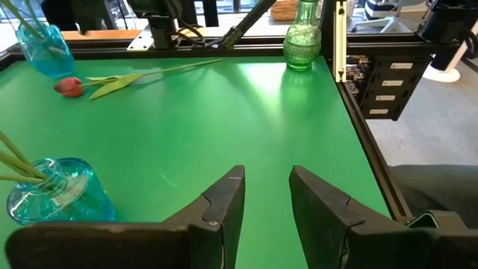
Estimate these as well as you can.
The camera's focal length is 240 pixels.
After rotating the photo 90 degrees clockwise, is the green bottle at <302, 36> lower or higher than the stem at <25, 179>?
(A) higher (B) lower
(B)
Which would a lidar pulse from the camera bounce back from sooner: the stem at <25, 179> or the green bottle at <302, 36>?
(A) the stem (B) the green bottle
(A)
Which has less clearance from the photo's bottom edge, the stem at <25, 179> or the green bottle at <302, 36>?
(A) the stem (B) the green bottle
(A)
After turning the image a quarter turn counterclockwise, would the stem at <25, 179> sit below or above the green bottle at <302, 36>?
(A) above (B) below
(B)
